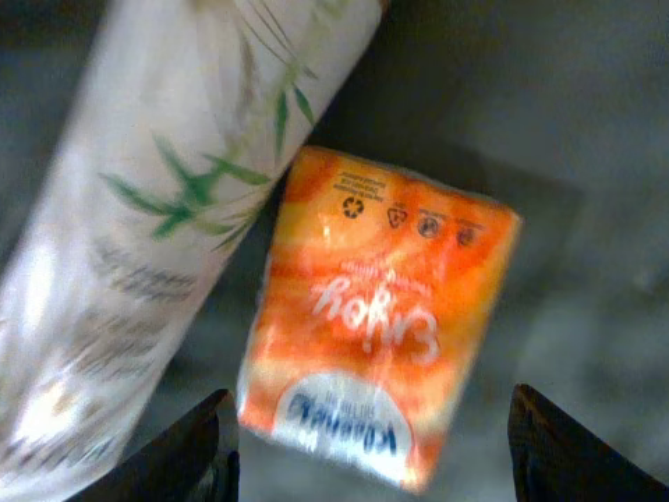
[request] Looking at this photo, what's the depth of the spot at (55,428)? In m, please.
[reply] 0.112
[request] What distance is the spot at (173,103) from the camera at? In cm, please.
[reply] 8.7
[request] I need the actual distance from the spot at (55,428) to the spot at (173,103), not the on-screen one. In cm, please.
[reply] 8.2
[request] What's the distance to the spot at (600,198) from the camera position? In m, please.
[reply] 0.113
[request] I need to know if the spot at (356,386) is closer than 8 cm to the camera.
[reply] No.
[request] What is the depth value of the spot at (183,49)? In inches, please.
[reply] 3.3
